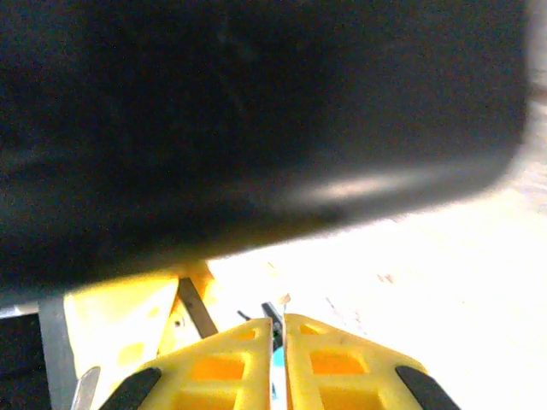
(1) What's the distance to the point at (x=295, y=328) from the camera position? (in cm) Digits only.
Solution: 8.2
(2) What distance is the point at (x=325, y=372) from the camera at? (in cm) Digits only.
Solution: 7.3
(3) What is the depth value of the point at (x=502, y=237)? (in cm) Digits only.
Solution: 7.6
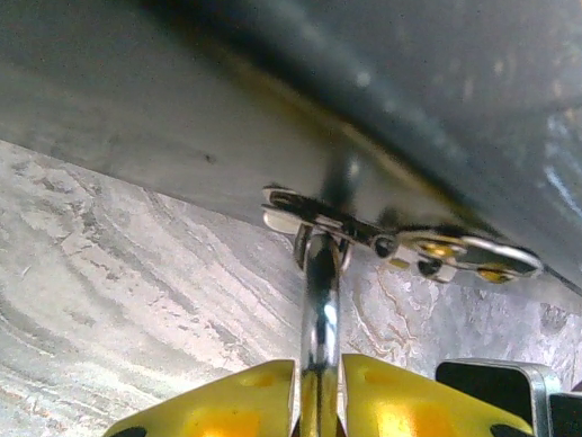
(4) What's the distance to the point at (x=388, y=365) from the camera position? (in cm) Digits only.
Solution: 8.3
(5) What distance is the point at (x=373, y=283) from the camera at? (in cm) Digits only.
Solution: 19.4
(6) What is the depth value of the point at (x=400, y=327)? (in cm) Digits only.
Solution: 21.4
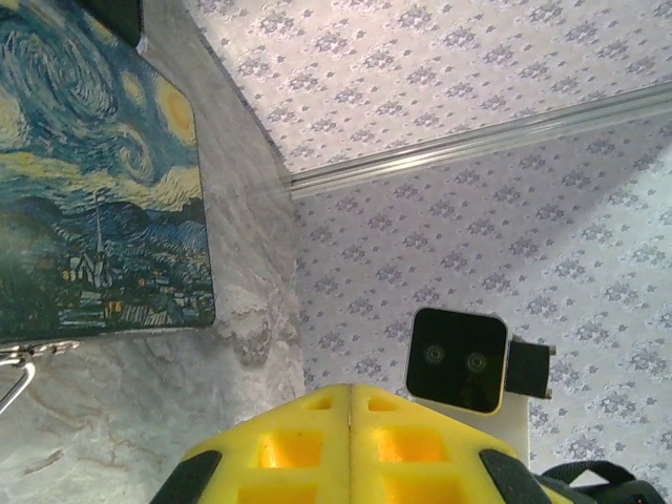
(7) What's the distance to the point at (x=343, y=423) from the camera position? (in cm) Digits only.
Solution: 7.1
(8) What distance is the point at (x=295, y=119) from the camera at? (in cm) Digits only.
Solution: 75.6
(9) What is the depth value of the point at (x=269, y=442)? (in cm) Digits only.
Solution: 7.0
